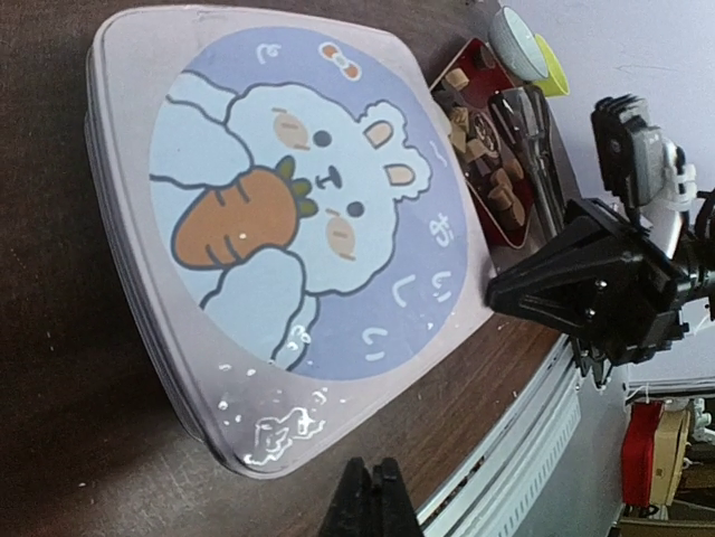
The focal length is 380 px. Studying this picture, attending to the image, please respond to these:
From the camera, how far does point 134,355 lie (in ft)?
0.456

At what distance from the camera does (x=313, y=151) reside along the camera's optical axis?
0.141 m

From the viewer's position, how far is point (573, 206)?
216mm

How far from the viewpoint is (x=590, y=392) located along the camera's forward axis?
18.41 inches

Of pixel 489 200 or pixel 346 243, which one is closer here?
pixel 346 243

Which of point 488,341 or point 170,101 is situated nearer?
point 170,101

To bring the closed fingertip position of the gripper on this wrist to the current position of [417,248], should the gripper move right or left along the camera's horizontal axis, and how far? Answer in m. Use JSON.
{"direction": "right", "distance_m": 0.022}

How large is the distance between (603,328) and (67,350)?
27.7 cm

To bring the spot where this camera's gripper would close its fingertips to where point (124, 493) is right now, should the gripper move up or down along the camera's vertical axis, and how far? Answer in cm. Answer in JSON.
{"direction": "down", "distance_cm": 4.0}

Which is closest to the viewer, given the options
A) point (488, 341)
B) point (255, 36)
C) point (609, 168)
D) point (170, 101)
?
point (170, 101)

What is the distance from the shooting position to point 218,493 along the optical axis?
0.149 m

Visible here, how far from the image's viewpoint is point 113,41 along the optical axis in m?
0.093

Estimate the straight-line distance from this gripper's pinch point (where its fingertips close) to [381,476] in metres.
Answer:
0.013

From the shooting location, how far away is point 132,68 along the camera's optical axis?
9.8 centimetres

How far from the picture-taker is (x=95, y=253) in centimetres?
13.4

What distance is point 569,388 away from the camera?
0.410 meters

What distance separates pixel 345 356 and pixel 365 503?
71 mm

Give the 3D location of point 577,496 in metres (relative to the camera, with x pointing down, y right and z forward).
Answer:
(0.304, 0.295, 0.413)

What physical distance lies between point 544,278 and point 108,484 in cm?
23.4

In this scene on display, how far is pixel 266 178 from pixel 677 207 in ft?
0.655

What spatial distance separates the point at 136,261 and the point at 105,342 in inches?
2.52

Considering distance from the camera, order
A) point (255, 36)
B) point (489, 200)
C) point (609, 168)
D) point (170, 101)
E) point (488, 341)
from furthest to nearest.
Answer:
point (489, 200), point (488, 341), point (609, 168), point (255, 36), point (170, 101)

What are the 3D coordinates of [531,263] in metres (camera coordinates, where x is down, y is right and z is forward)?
(-0.009, 0.091, 0.196)

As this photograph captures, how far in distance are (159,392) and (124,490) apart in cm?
4.9

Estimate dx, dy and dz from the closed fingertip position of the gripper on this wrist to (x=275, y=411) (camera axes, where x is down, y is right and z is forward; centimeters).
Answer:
(-0.9, -3.2, 2.5)

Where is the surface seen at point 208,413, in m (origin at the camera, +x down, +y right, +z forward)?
(0.041, -0.049, 0.103)

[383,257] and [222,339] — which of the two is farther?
[383,257]
